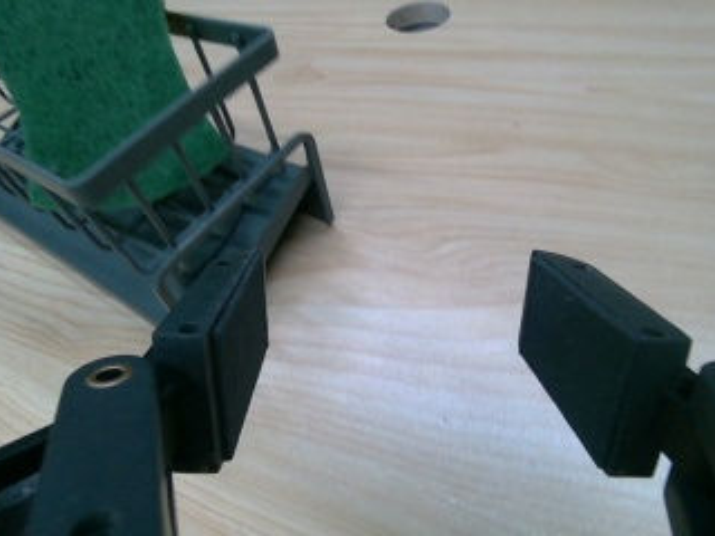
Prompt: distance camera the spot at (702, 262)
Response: 0.204 m

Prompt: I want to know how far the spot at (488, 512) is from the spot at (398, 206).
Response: 0.146 m

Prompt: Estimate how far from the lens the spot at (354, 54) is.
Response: 0.354 m

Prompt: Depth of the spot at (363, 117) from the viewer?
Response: 0.305 m

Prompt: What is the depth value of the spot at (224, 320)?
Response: 0.077 m

